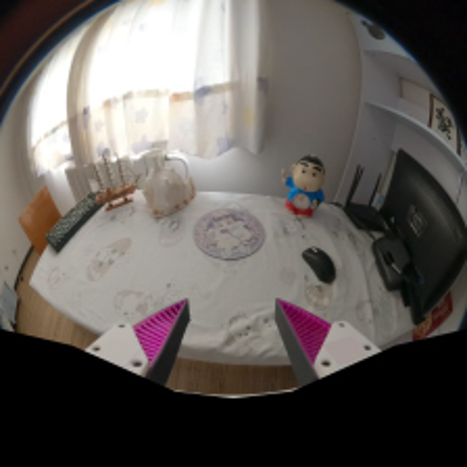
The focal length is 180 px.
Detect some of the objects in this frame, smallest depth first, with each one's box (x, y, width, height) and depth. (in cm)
black computer mouse: [302, 246, 34, 38], 47.5 cm
cartoon boy figurine: [281, 154, 44, 63], 53.6 cm
round purple placemat: [194, 208, 71, 53], 56.9 cm
wooden sailboat model: [94, 150, 46, 61], 59.9 cm

